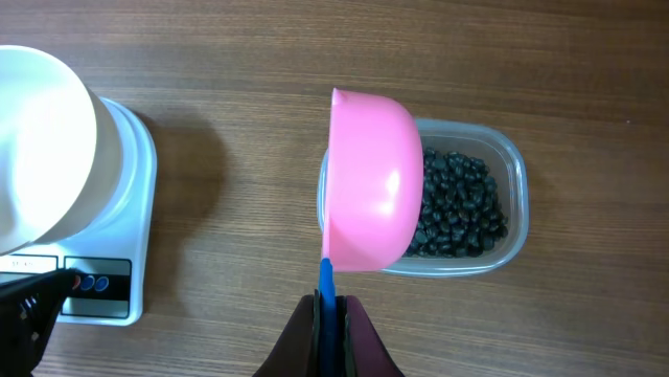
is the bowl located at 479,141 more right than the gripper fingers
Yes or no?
yes

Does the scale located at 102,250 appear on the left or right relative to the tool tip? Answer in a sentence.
Compared with the jaws, the scale located at 102,250 is off to the left.

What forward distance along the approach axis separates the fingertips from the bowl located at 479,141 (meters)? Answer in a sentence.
Projected onto the approach axis, the distance from the fingertips to the bowl located at 479,141 comes to 0.199 meters.

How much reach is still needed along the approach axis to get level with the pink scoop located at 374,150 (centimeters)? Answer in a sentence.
The remaining forward travel before the fingers are even with the pink scoop located at 374,150 is 3.0 centimeters.

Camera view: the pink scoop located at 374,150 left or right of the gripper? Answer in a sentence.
Relative to the gripper, the pink scoop located at 374,150 is on the right.

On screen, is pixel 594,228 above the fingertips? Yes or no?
Yes.

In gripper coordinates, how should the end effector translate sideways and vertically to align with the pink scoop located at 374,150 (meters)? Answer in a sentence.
Aligning the claw with the pink scoop located at 374,150 in the end effector's frame takes 0.014 meters right and 0.038 meters up.

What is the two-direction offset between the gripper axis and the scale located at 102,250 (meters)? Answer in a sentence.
To center the scale located at 102,250 on the tool axis, the gripper moves 0.216 meters left and 0.114 meters down.

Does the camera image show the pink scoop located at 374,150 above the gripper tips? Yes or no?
Yes.

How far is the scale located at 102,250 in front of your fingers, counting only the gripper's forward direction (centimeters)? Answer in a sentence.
Measured along the approach axis, the fingertips are short of the scale located at 102,250 by 19.0 centimeters.

